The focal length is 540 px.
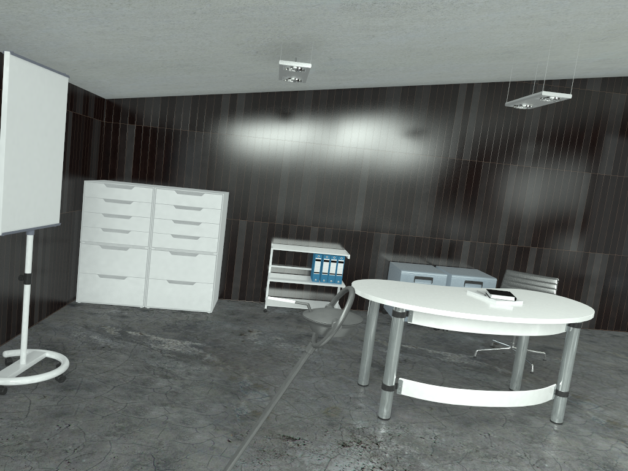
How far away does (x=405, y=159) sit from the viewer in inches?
229

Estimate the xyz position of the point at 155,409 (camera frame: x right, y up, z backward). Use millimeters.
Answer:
(-913, -1005, -3132)

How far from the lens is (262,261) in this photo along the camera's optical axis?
5.86 m

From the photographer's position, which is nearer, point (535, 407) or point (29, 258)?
point (29, 258)

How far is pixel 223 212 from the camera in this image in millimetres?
5332

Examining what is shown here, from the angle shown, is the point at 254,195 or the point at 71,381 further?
the point at 254,195

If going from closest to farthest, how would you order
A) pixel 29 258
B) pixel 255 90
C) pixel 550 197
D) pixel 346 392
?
pixel 29 258
pixel 346 392
pixel 255 90
pixel 550 197

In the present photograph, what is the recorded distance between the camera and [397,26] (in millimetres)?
3350

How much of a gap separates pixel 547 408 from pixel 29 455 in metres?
3.19

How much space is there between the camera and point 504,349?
15.6 ft

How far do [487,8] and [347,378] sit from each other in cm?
258

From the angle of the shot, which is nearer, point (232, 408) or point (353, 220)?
point (232, 408)

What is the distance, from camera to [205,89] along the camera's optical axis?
17.3 ft

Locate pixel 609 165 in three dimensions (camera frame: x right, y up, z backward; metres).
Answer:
(3.25, 0.77, -5.99)

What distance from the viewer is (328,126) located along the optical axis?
574cm

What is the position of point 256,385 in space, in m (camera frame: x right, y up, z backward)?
(-0.38, -1.00, -3.64)

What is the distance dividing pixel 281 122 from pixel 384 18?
8.73ft

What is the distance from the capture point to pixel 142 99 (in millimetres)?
5578

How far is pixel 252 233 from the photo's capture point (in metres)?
5.81

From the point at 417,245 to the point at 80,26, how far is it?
159 inches

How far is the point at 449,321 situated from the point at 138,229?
3.19 meters

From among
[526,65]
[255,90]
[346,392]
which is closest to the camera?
[346,392]

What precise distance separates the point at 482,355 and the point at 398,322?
1983 millimetres
